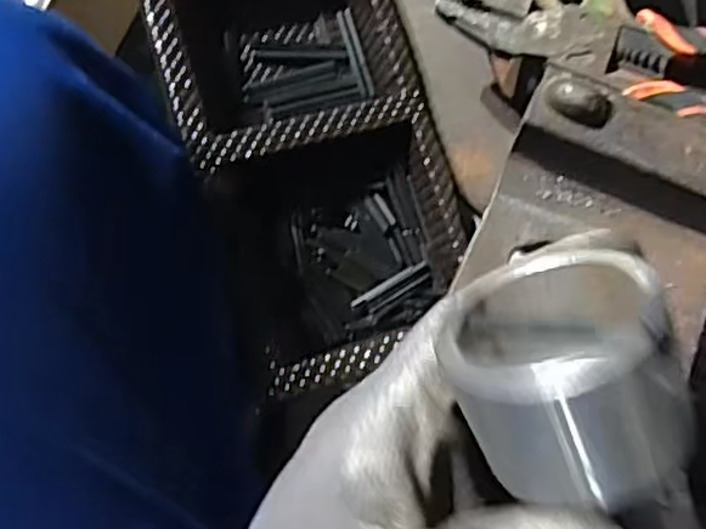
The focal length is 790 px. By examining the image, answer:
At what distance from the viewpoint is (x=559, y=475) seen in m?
0.170

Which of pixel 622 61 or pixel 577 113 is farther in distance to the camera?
pixel 622 61

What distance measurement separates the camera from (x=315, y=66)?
400 mm

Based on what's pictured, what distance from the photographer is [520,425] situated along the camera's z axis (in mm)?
172

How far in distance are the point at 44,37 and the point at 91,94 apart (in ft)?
0.076

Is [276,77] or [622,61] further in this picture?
[276,77]

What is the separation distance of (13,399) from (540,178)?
22.0 centimetres

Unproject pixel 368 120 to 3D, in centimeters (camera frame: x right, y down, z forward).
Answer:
(0.8, -6.8, 36.8)

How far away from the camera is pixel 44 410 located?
270mm

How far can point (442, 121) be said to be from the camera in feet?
1.269

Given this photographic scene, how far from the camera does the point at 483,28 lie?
340 mm

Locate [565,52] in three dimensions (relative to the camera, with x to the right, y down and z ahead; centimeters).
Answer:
(9.3, -9.3, 33.8)

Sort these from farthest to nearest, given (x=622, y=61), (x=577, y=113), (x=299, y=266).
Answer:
(x=299, y=266) > (x=622, y=61) > (x=577, y=113)

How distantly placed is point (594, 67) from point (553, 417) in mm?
214

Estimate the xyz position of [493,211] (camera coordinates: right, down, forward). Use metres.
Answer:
(0.060, -0.023, 0.334)

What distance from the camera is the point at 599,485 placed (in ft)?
0.551

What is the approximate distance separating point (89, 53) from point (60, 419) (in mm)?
125

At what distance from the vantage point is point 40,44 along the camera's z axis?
0.254m

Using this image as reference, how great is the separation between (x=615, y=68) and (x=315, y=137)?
13.7cm

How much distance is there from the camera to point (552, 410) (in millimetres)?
170

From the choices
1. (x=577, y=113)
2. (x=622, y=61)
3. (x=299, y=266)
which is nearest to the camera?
(x=577, y=113)
